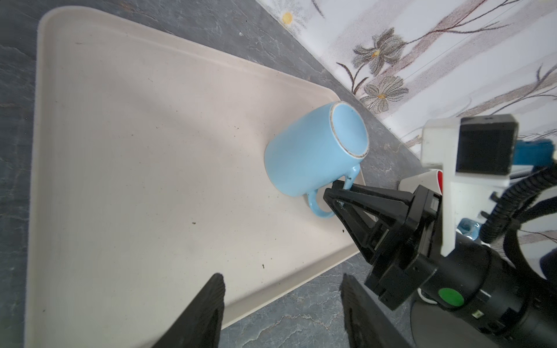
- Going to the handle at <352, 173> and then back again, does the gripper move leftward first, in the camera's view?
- No
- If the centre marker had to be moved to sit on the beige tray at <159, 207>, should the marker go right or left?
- Left
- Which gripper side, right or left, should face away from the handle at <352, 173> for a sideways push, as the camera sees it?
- Left
